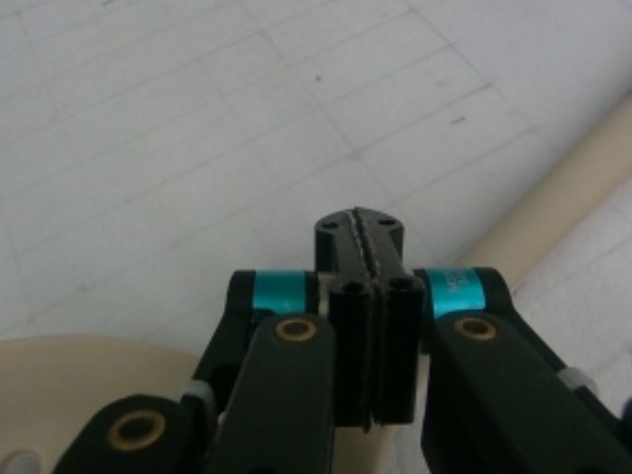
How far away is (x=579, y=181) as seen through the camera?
4.98 inches

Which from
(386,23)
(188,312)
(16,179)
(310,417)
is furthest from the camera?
(386,23)

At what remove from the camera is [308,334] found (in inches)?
2.73

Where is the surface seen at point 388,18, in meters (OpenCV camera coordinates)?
(0.024, -0.072, 0.160)

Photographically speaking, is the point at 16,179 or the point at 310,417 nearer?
the point at 310,417

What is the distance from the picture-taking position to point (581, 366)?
4.23 inches

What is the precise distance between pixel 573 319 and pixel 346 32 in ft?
0.36

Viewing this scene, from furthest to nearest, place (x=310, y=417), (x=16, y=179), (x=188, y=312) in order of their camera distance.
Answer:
(x=16, y=179), (x=188, y=312), (x=310, y=417)

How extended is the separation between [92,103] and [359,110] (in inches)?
3.27

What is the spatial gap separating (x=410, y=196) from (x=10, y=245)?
10.8 centimetres

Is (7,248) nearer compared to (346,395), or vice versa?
(346,395)

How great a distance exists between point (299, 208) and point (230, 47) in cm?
6.5

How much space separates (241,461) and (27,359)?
0.07 meters

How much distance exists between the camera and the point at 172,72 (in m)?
0.15

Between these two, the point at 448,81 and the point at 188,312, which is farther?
the point at 448,81

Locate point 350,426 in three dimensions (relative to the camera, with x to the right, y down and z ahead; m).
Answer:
(0.006, 0.030, 0.078)

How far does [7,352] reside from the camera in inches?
3.64

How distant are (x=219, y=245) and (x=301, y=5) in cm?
9.3

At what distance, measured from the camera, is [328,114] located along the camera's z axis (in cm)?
14.3

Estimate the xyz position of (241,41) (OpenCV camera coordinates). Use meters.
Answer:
(-0.025, -0.064, 0.158)

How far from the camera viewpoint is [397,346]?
0.251 ft

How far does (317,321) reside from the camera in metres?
0.07

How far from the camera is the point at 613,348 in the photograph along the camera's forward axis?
10.9 centimetres
